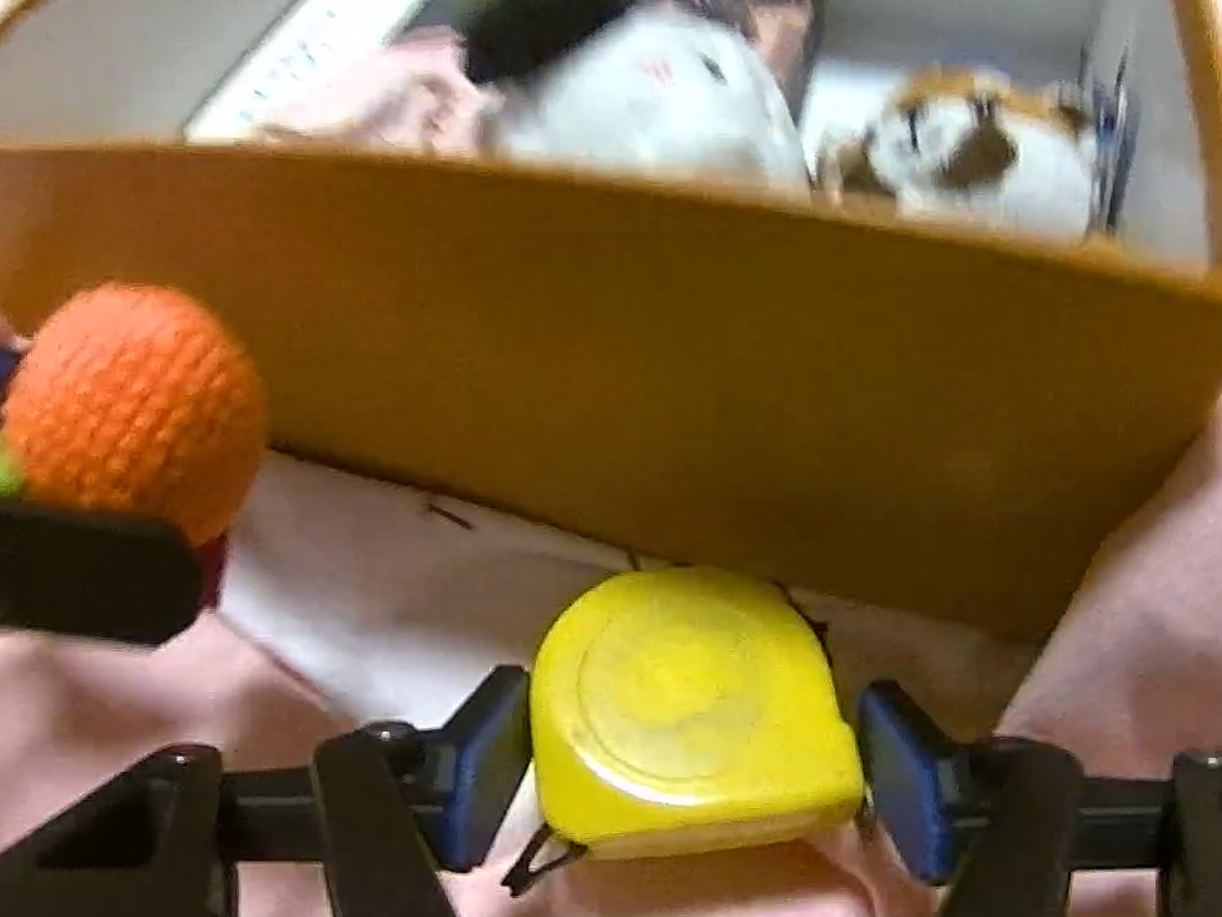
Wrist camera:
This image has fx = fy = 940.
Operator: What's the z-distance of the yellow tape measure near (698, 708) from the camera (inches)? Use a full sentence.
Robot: From the viewpoint of this photo, the yellow tape measure near (698, 708) is 5.2 inches away.
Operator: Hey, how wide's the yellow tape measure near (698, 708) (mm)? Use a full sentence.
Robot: The yellow tape measure near (698, 708) is approximately 45 millimeters in width.
